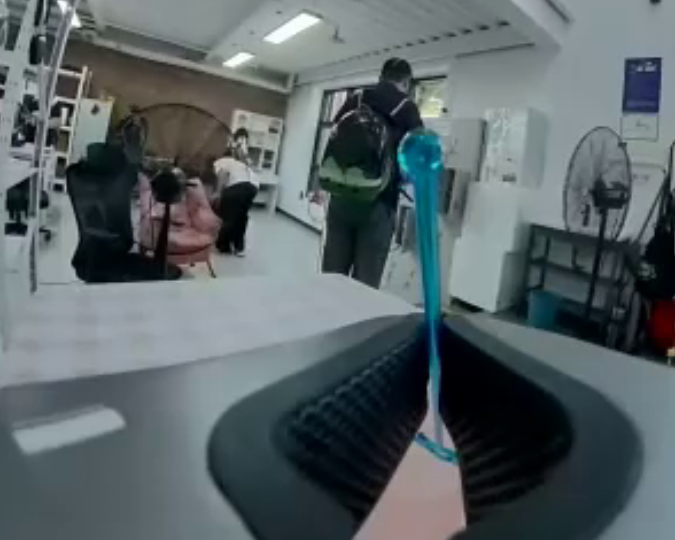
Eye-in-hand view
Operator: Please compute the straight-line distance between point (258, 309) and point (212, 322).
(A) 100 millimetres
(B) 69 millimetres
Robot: (A) 100 millimetres
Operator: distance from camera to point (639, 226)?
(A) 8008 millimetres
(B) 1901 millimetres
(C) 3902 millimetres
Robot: (B) 1901 millimetres
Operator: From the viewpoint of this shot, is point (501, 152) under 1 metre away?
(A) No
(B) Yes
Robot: (A) No
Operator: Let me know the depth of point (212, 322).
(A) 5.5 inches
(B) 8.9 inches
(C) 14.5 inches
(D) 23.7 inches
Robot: (D) 23.7 inches
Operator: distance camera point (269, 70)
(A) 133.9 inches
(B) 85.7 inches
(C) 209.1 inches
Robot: (C) 209.1 inches
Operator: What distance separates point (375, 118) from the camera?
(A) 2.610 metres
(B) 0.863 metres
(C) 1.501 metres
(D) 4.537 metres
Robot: (C) 1.501 metres
